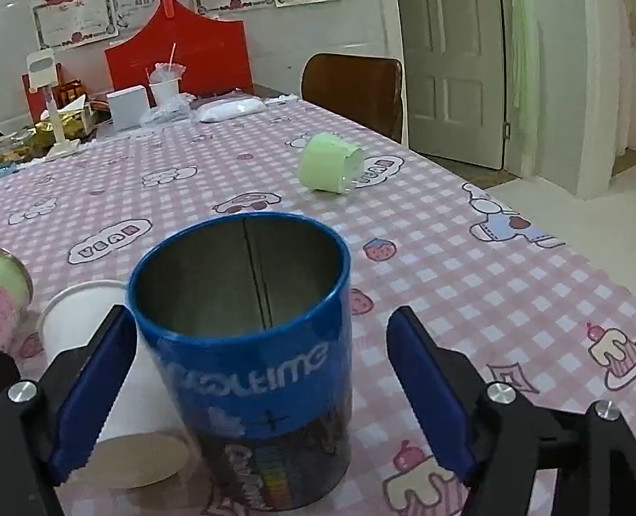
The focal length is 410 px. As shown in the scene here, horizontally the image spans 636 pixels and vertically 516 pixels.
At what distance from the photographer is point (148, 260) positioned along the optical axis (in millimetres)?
118

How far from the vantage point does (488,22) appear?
5.743 feet

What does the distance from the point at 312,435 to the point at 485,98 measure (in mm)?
2301

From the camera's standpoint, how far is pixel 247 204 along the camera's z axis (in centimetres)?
41.4

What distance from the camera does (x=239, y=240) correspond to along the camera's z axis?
0.454ft

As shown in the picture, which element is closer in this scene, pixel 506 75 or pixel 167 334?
pixel 167 334

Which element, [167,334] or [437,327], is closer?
[167,334]

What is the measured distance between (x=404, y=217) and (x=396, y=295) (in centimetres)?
11.1

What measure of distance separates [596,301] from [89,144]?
876 millimetres

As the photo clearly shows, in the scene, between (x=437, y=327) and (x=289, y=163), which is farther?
(x=289, y=163)

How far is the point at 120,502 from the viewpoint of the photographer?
150 mm

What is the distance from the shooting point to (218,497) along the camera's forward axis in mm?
157

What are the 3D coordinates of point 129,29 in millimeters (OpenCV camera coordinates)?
(-586, -721, 1039)

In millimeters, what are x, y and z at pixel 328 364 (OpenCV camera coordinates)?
(3, 29, 109)

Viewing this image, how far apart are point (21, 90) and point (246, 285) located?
1359 millimetres

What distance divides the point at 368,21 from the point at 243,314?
4.937ft

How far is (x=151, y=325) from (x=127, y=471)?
0.101 meters

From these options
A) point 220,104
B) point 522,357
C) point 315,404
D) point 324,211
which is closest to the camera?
point 315,404

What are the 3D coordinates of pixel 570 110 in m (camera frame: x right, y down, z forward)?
(1.311, -0.681, 1.674)

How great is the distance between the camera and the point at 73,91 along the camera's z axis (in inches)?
38.28

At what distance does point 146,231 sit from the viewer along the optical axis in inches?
15.08

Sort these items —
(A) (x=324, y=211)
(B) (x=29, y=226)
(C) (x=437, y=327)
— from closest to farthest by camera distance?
(C) (x=437, y=327)
(A) (x=324, y=211)
(B) (x=29, y=226)

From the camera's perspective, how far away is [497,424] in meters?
0.072
